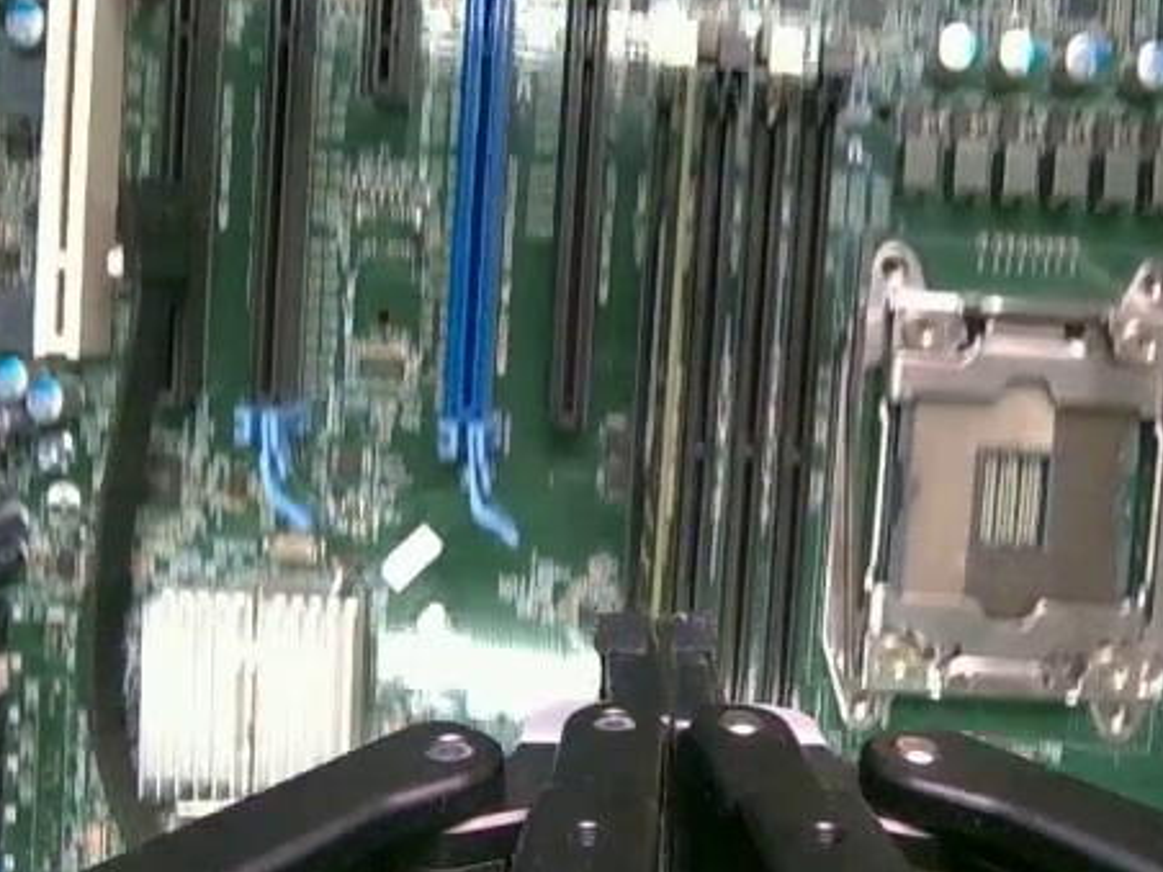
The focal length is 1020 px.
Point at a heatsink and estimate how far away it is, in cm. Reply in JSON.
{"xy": [248, 667], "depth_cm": 20.9}
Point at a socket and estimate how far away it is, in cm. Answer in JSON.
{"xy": [1020, 502], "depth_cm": 21.4}
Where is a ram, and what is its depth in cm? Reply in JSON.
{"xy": [672, 348], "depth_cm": 21.3}
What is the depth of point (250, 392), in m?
0.209
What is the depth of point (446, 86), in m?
0.213
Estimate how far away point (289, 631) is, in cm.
21.0
